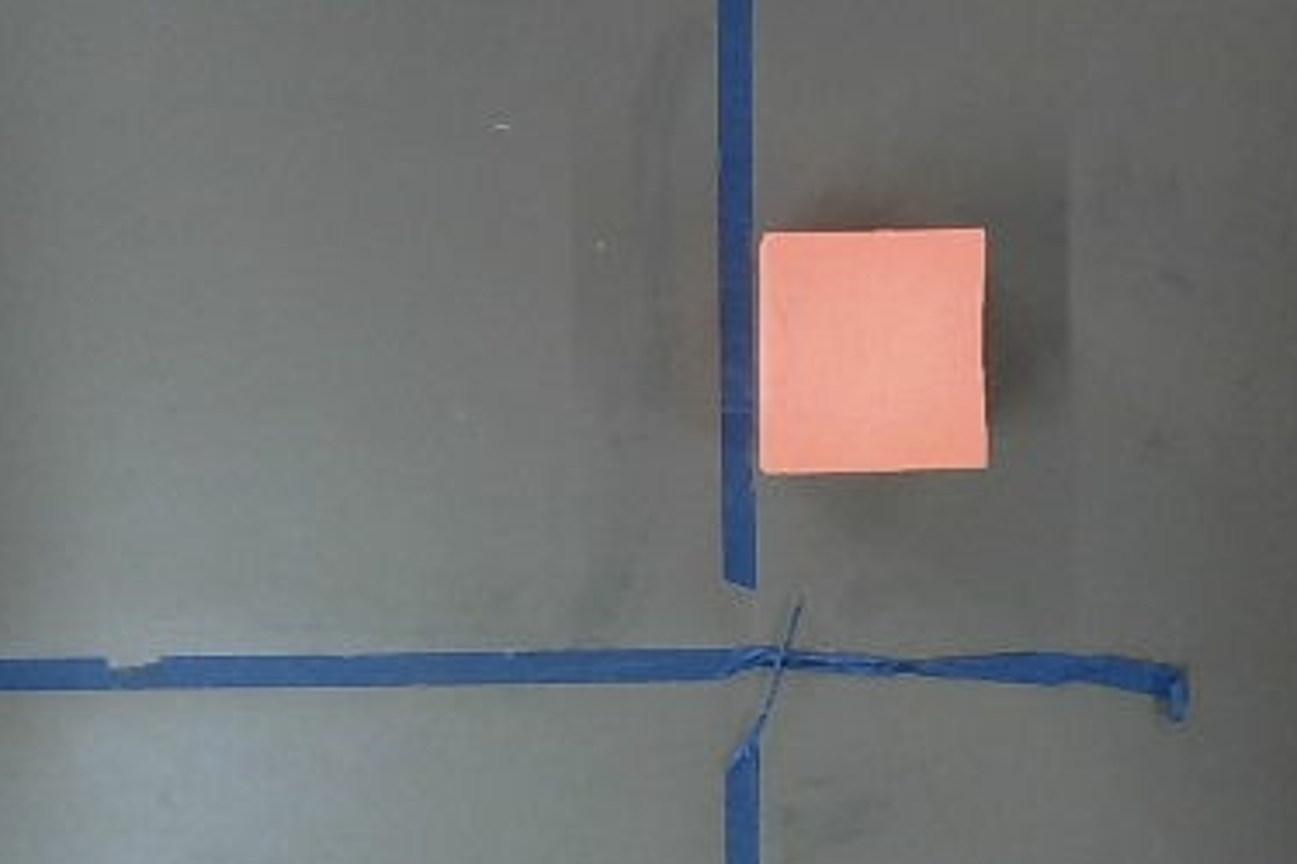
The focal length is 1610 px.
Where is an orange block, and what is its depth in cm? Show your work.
Position in the image: (872, 314)
Edge pixels: (873, 234), (873, 470)
Apparent span = 470 − 234 = 236 px
True span ≈ 6.1 cm
Distance = focal length × true span / apparent span = 1610 × 6.1 / 236 = 41.6 cm
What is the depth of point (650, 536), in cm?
48.2
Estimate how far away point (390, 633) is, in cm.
48.4
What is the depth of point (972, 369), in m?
0.421
